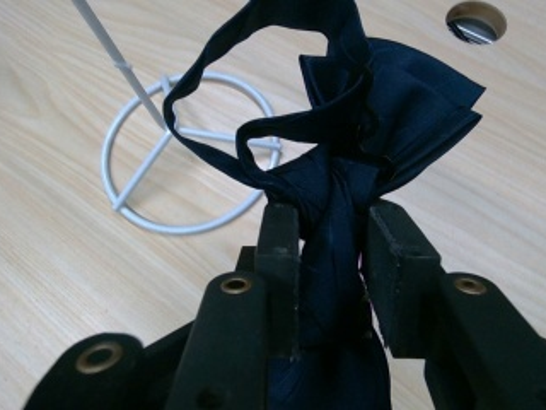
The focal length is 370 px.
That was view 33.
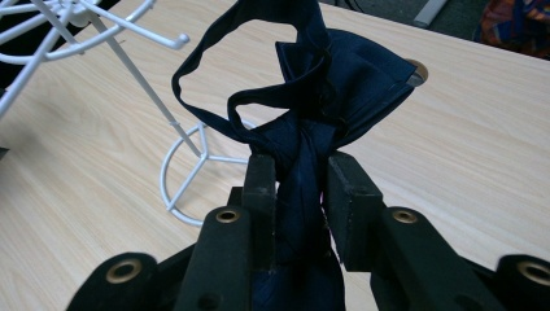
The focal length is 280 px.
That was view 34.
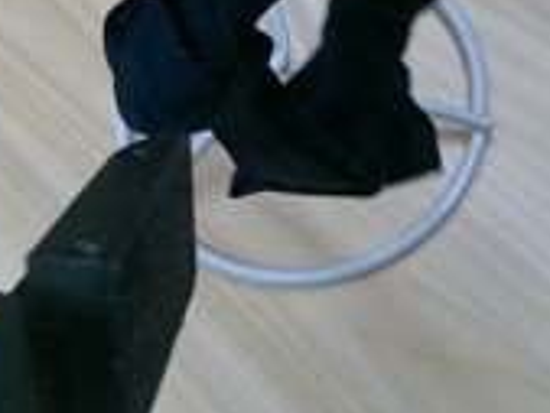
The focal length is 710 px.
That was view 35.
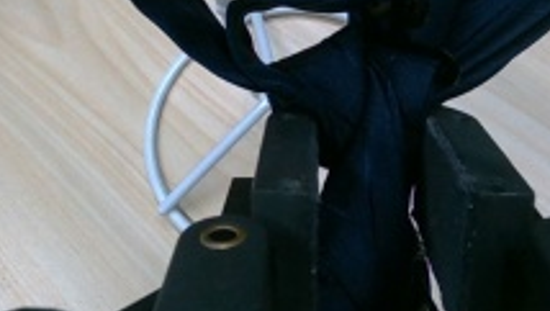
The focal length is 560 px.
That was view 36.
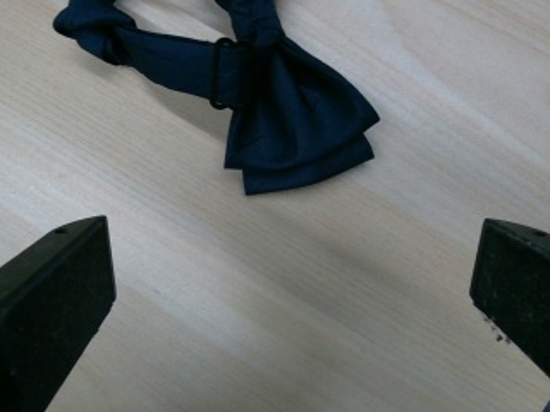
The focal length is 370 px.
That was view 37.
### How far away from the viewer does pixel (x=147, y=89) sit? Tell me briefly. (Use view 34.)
Around 0.213 meters.

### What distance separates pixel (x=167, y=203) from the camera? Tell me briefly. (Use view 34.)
Somewhere near 0.305 meters.

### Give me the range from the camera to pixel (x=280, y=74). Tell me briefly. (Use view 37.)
0.128 meters or so.

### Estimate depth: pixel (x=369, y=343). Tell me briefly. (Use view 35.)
Roughly 0.230 meters.

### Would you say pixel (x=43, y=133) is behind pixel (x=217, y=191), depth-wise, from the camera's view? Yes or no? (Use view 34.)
yes

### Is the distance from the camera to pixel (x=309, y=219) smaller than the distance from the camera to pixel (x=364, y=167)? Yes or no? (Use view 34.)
yes

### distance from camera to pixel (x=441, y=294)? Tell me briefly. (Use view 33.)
0.068 meters.

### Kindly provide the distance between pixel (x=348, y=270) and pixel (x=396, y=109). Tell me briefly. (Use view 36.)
About 0.031 meters.

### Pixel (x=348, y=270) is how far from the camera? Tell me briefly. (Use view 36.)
About 0.099 meters.

